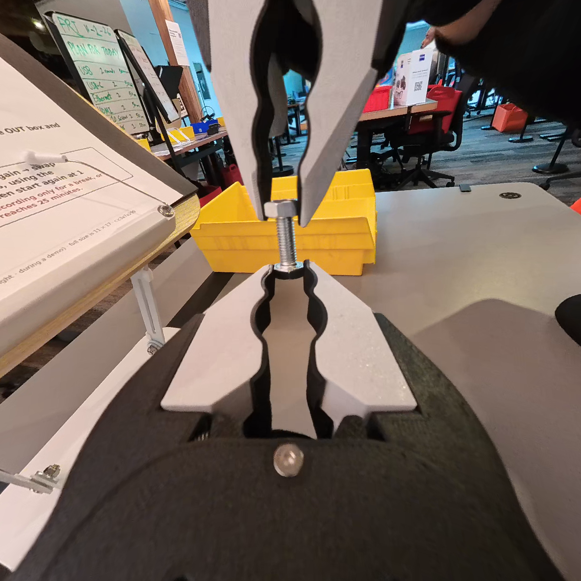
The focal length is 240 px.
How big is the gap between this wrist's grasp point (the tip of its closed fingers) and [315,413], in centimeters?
15.3

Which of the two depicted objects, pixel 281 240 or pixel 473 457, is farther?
pixel 281 240

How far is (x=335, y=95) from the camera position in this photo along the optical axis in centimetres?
9.3

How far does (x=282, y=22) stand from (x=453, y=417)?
0.530ft

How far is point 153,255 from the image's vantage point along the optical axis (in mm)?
197

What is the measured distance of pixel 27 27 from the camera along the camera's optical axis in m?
4.642

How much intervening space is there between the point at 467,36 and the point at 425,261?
258 millimetres

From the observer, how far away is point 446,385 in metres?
0.068

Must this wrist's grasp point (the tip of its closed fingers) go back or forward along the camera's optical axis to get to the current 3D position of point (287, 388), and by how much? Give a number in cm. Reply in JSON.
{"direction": "forward", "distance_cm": 10.1}

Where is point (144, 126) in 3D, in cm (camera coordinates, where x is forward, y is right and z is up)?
(104.3, -62.5, 70.4)

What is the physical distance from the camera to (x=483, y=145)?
10.807ft

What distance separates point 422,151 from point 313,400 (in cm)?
240.8

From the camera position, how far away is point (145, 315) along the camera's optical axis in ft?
0.861

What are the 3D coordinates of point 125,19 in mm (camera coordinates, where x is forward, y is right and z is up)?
(4673, -3165, 5201)

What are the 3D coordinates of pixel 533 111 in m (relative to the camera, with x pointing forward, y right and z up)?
(0.217, 0.216, 0.160)

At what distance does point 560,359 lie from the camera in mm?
233

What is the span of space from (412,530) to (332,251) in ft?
1.089

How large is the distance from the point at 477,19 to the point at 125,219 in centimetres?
28.9

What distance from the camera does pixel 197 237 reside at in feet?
1.302

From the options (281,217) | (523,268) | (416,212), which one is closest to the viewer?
(281,217)

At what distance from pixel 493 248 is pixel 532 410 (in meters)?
0.267

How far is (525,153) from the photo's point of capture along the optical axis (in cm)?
282.2

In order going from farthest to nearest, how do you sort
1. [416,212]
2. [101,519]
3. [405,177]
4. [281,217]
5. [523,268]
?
[405,177], [416,212], [523,268], [281,217], [101,519]

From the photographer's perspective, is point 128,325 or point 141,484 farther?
point 128,325

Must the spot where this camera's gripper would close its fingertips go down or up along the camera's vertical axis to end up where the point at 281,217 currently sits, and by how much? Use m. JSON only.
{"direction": "up", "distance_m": 0.021}

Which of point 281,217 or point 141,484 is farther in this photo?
point 281,217

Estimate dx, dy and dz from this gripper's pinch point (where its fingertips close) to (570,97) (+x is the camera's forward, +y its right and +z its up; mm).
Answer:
(43, 224, 138)
